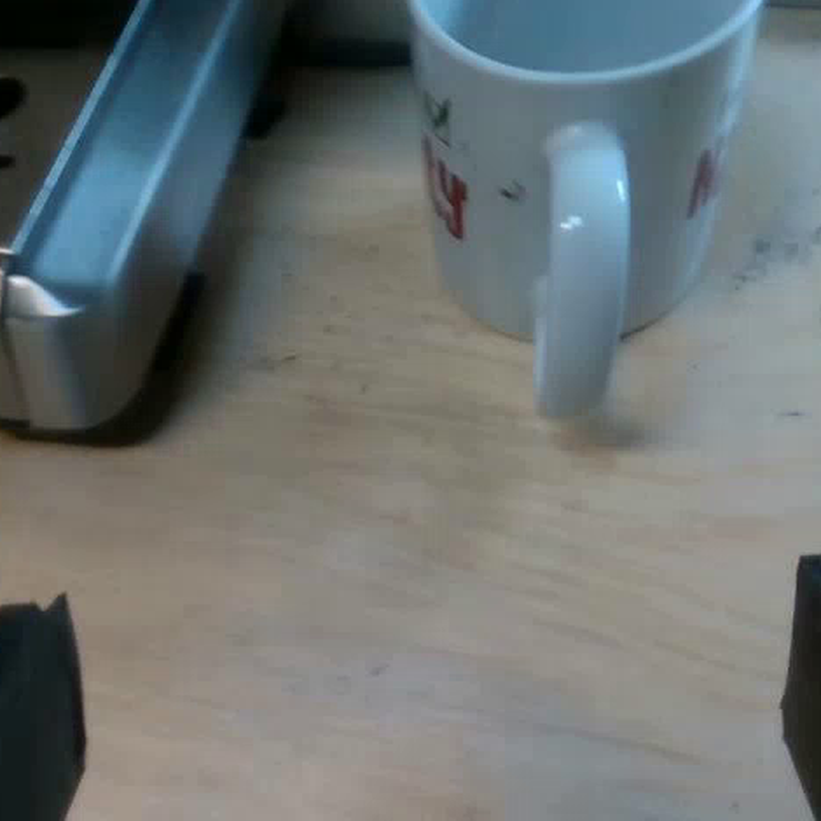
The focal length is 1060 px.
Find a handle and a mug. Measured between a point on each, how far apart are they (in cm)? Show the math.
Handle: at (580, 301), depth ≈ 22.5 cm
Mug: at (580, 103), depth ≈ 22.6 cm
Gap in the image plane ≈ 4.2 cm
Depth gap = 22.6 − 22.5 = 0.1 cm
Distance = √(gap in the image plane² + depth gap²) = √(4.2² + 0.1²) = 4.2 cm
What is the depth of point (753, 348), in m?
0.295
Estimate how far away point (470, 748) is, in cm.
24.2
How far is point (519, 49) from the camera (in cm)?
29.1
